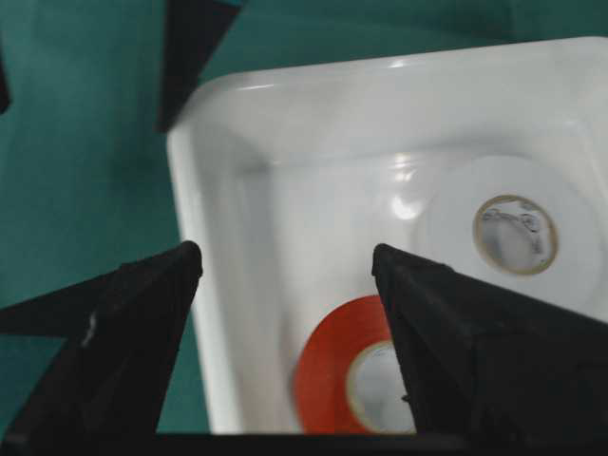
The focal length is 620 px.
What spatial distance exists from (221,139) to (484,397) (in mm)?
198

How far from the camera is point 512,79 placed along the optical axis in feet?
0.925

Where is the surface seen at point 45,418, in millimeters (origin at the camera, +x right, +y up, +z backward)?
(-32, -22, -76)

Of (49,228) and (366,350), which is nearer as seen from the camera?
(366,350)

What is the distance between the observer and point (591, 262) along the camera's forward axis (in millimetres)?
263

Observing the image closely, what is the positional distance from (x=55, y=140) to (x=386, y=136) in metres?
0.153

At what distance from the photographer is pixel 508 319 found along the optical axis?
3.78 inches

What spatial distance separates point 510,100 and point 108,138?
0.619ft

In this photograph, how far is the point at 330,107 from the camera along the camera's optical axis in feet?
0.881

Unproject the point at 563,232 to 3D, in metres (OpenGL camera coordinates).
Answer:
(0.114, 0.002, -0.267)

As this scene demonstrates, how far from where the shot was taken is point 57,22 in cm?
30.9

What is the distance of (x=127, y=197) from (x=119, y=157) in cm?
2.1

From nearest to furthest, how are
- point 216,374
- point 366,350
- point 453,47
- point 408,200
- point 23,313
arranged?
point 23,313, point 216,374, point 366,350, point 408,200, point 453,47

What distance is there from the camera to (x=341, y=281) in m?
0.270

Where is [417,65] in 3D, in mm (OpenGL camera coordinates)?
(52, 76, -271)

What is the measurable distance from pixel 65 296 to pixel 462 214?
0.195 meters

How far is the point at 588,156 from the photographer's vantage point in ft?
0.978

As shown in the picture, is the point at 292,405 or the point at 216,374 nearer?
the point at 216,374

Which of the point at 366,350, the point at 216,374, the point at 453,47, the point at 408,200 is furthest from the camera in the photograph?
the point at 453,47

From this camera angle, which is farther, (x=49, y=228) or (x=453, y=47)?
(x=453, y=47)

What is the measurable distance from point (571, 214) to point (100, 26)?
24.3 cm

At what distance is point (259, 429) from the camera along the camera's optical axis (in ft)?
0.806

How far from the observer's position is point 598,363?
8.1 centimetres
